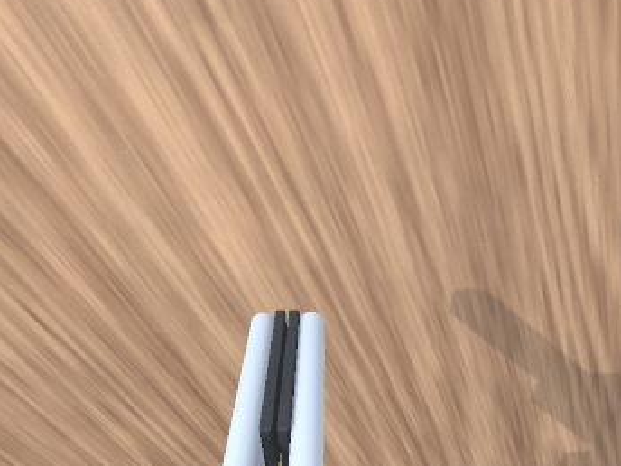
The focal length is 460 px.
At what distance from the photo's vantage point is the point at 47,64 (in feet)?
0.466

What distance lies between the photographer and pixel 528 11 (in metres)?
0.129

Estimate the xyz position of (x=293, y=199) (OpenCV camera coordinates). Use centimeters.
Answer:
(-0.6, -1.3, 16.8)

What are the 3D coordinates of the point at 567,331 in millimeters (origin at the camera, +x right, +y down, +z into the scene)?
(119, 45, 206)

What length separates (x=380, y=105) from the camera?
147mm

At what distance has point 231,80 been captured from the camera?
0.143 meters

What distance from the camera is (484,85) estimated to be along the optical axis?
0.142 metres

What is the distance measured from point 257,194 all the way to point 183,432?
15.1cm

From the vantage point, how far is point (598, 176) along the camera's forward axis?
0.524ft

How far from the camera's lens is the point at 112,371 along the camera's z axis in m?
0.223

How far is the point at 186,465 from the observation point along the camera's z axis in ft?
0.876

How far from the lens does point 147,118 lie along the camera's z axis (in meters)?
0.151

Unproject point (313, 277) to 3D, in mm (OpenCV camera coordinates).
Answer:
(2, 18, 189)
